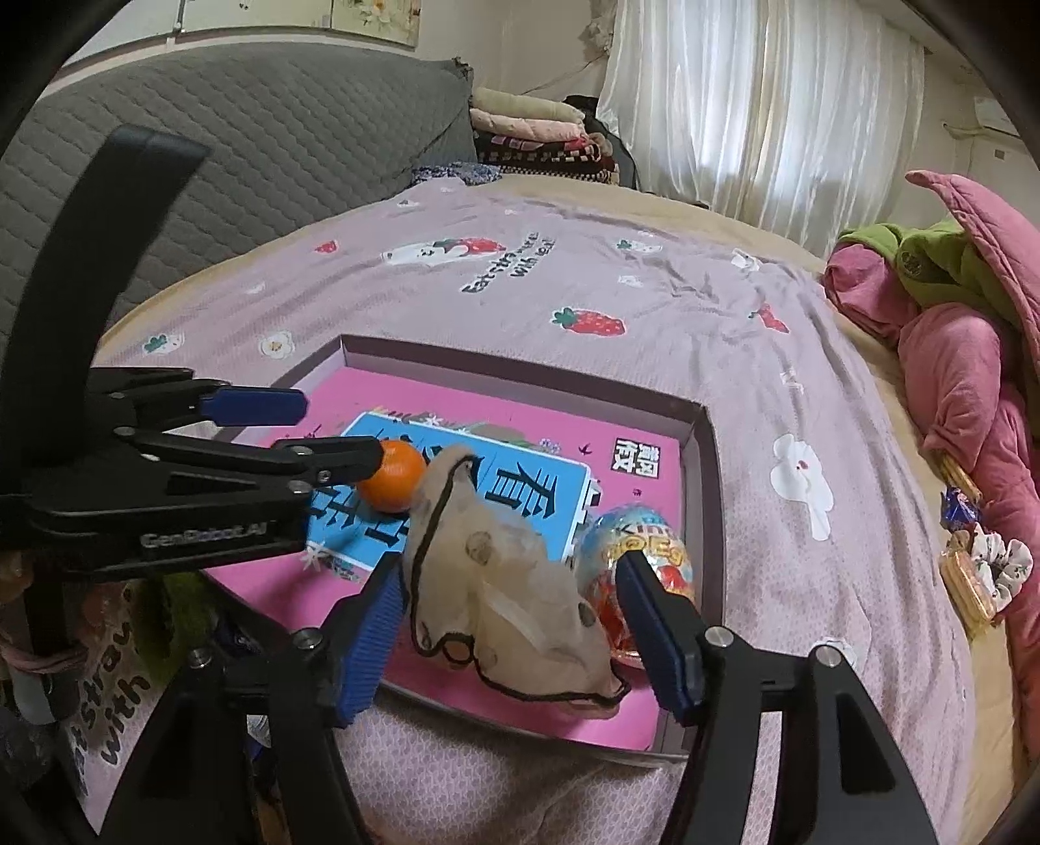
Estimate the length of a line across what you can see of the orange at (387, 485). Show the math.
Real size ≈ 4.1 cm
Edge pixels: (375, 510), (410, 443)
Size in pixels = sqrt((410 - 375)^2 + (510 - 443)^2) = 76 px
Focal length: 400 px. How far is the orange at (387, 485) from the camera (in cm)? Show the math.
Depth = focal length * real size / size in pixels = 400 * 4.1 / 76 = 21.6 cm
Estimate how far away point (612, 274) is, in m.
0.499
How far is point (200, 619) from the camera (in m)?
0.129
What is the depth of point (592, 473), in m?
0.245
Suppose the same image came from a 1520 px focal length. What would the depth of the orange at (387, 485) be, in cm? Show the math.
Depth = focal length * real size / size in pixels = 1520 * 4.1 / 76 = 82.0 cm
